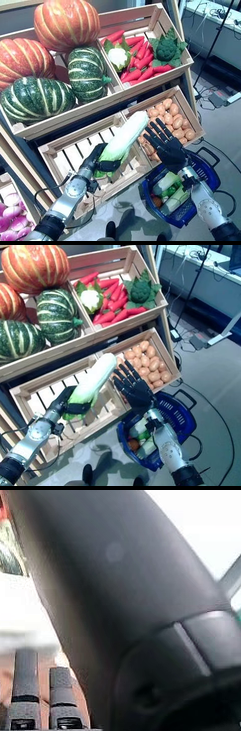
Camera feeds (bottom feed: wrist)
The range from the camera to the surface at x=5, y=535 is 17.3 in.
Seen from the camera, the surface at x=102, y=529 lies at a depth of 2.7 in.
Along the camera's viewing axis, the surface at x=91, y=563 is 2.6 in out.
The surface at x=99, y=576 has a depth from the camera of 2.5 in.
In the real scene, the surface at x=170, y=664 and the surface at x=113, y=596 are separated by 0.7 in, point to point.
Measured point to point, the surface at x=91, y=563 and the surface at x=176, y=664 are 1.1 in apart.
